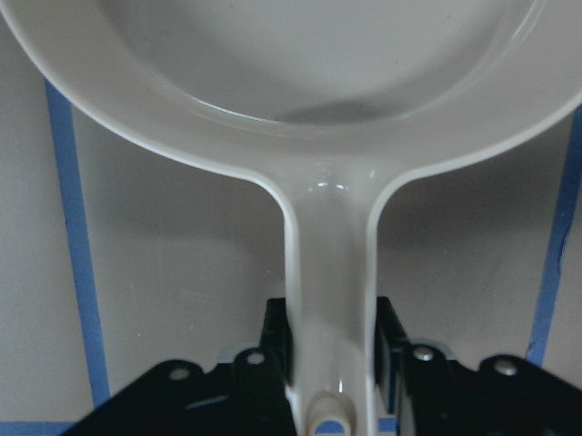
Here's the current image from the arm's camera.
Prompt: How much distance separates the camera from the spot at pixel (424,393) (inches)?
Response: I'd estimate 3.4 inches.

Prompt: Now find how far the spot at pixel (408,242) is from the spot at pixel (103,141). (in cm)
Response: About 15.4 centimetres, straight-line.

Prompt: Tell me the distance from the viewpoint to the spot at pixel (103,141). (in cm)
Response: 19.5 centimetres from the camera.

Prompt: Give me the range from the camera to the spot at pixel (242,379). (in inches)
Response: 4.0 inches, roughly.

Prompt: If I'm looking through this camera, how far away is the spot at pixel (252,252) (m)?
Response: Estimated at 0.213 metres.

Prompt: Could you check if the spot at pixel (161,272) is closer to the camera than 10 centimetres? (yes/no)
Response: No

